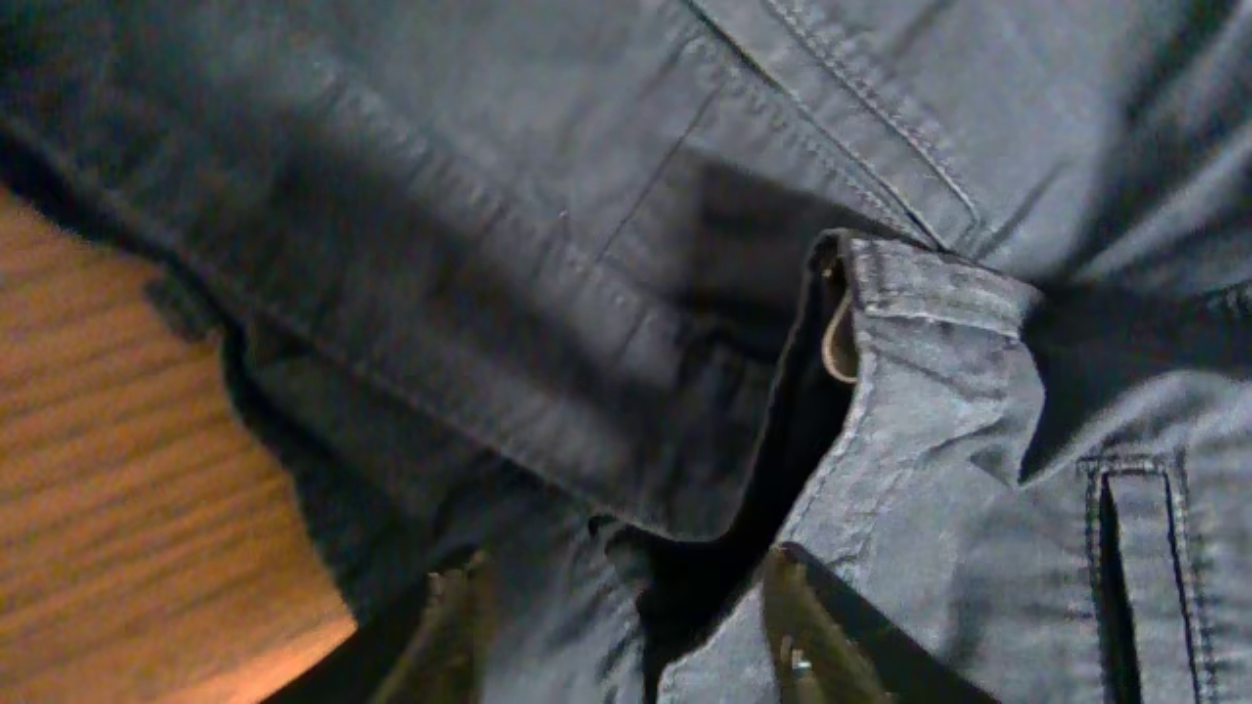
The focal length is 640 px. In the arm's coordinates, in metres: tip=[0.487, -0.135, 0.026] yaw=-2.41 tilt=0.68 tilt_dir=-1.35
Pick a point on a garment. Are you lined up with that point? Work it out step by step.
Garment: at (497, 204)
Where the gripper would land if it went straight down: (582, 551)
Gap right in the picture ≈ -0.017 m
Gap up in the picture ≈ 0.064 m
Picture right, in the arm's axes = (cos(yaw), sin(yaw)) = (cos(-2.41), sin(-2.41)) = (-0.744, -0.668)
Picture up, in the arm's axes = (-sin(yaw), cos(yaw)) = (0.668, -0.744)
Move = gap right × picture right + gap up × picture up = -0.017 × (-0.744, -0.668) + 0.064 × (0.668, -0.744) = (0.055, -0.036) m
Goal = tip + move = (0.487, -0.135) + (0.055, -0.036) = (0.542, -0.171) m
Distance to move = √(0.055² + (-0.036)²) = 0.066 m
Lined up (within 0.02 m)? 0.066 ≥ 0.02, so no
